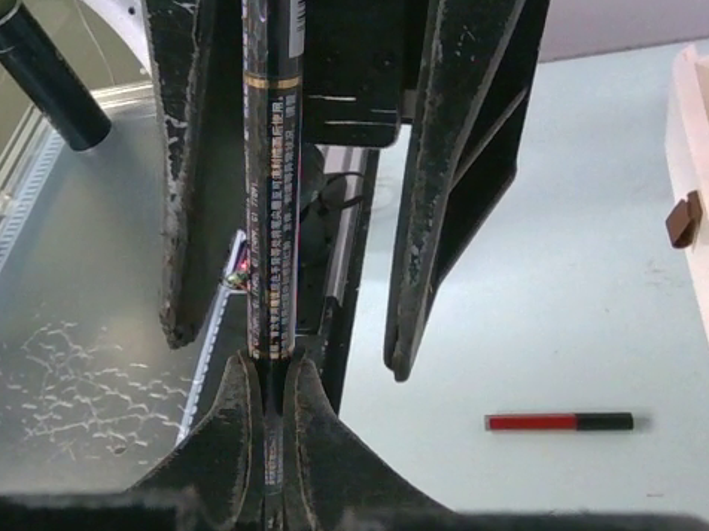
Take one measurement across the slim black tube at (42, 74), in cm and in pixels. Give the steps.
Actual size: about 6.3 cm
Opposite edges: (24, 89), (63, 59)
Apparent size = sqrt((63 - 24)^2 + (89 - 59)^2) = 49 px
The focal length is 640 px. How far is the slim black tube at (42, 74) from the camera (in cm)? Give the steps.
Depth = focal length * actual size / apparent size = 640 * 6.3 / 49 = 82.3 cm
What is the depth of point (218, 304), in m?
0.667
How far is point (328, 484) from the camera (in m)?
0.077
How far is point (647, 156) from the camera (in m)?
0.591
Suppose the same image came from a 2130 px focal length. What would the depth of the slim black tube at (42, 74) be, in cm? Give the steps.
Depth = focal length * actual size / apparent size = 2130 * 6.3 / 49 = 273.9 cm
